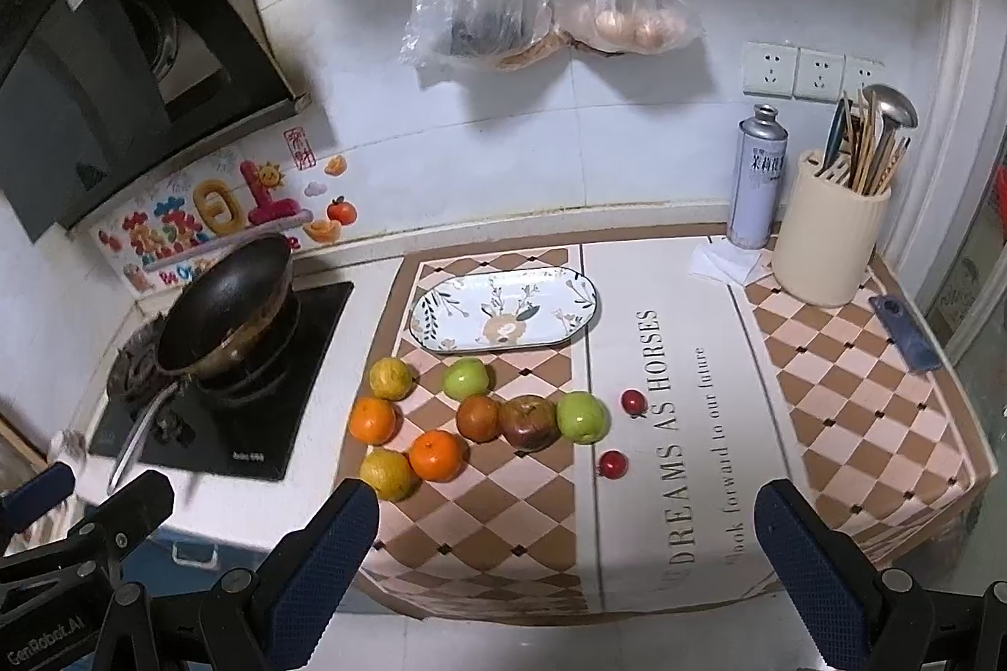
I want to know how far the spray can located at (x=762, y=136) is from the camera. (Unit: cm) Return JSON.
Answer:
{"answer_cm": 56.4}
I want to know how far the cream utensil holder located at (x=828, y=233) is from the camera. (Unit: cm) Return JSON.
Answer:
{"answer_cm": 52.9}
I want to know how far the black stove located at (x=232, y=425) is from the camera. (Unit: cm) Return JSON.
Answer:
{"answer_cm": 58.2}
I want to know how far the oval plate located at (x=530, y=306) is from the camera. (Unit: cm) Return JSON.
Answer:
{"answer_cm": 66.8}
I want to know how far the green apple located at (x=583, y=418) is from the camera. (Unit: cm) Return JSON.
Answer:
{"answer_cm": 50.0}
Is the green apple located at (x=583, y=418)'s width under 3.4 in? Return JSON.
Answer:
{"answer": true}
